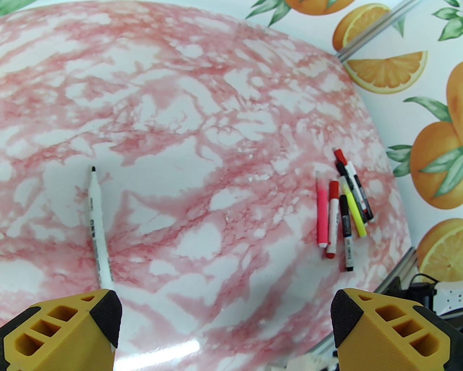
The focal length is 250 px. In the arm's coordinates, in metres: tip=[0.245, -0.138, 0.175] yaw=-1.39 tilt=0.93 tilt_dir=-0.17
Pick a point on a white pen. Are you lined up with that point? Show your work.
White pen: at (102, 257)
Where the gripper would land if lowered vertically: (143, 284)
Offset right in the image ≈ -0.046 m
Offset up in the image ≈ 0.024 m
Image right, in the arm's axes = (cos(yaw), sin(yaw)) = (cos(-1.39), sin(-1.39)) = (0.180, -0.984)
Image up, in the arm's axes = (-sin(yaw), cos(yaw)) = (0.984, 0.180)
Move = offset right × image right + offset up × image up = -0.046 × (0.180, -0.984) + 0.024 × (0.984, 0.180) = (0.015, 0.050) m
Goal = tip + move = (0.245, -0.138) + (0.015, 0.050) = (0.260, -0.088) m
Length of the move = √(0.015² + 0.050²) = 0.052 m
Lined up (within 0.02 m)? 0.052 ≥ 0.02, so no
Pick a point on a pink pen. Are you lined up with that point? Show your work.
Pink pen: at (322, 190)
Where the gripper would land if lowered vertically: (143, 284)
Offset right in the image ≈ 0.281 m
Offset up in the image ≈ 0.149 m
Image right, in the arm's axes = (cos(yaw), sin(yaw)) = (cos(-1.39), sin(-1.39)) = (0.180, -0.984)
Image up, in the arm's axes = (-sin(yaw), cos(yaw)) = (0.984, 0.180)
Move = offset right × image right + offset up × image up = 0.281 × (0.180, -0.984) + 0.149 × (0.984, 0.180) = (0.197, -0.250) m
Goal = tip + move = (0.245, -0.138) + (0.197, -0.250) = (0.442, -0.388) m
Length of the move = √(0.197² + (-0.250)²) = 0.318 m
Lined up (within 0.02 m)? 0.318 ≥ 0.02, so no
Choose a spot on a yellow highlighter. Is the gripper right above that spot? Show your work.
Yellow highlighter: at (352, 205)
Where the gripper would land if lowered vertically: (143, 284)
Offset right in the image ≈ 0.373 m
Offset up in the image ≈ 0.131 m
Image right, in the arm's axes = (cos(yaw), sin(yaw)) = (cos(-1.39), sin(-1.39)) = (0.180, -0.984)
Image up, in the arm's axes = (-sin(yaw), cos(yaw)) = (0.984, 0.180)
Move = offset right × image right + offset up × image up = 0.373 × (0.180, -0.984) + 0.131 × (0.984, 0.180) = (0.196, -0.343) m
Goal = tip + move = (0.245, -0.138) + (0.196, -0.343) = (0.441, -0.481) m
Length of the move = √(0.196² + (-0.343)²) = 0.395 m
Lined up (within 0.02 m)? 0.395 ≥ 0.02, so no
